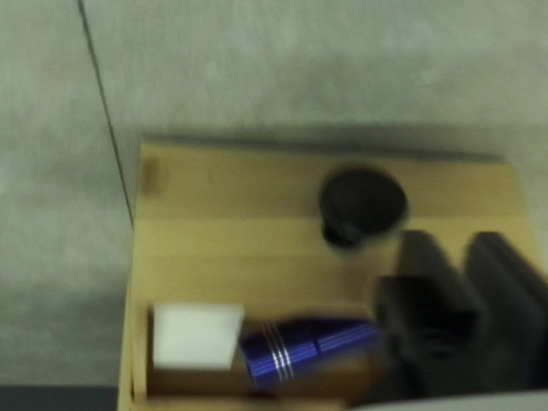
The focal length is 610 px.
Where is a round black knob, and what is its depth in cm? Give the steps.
Pixel: (362, 205)
Edge pixels: (321, 223), (398, 182)
Size in pixels = √((398 - 321)² + (223 - 182)²) = 87 px
True size ≈ 3.3 cm
Depth = focal length · true size / size in pixels = 610 · 3.3 / 87 = 23.1 cm
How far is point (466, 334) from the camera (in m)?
0.12
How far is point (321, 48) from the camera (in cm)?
19.8
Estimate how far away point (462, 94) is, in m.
0.22
